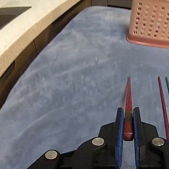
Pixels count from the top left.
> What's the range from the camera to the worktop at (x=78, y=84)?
The worktop at (x=78, y=84) is at a depth of 313 mm.
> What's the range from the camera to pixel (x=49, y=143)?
Pixel (x=49, y=143) is at a depth of 239 mm.
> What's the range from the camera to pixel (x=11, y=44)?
Pixel (x=11, y=44) is at a depth of 336 mm.
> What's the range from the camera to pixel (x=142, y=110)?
Pixel (x=142, y=110) is at a depth of 263 mm.
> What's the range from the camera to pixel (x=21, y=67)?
Pixel (x=21, y=67) is at a depth of 401 mm.
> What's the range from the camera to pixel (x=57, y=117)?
Pixel (x=57, y=117) is at a depth of 269 mm.
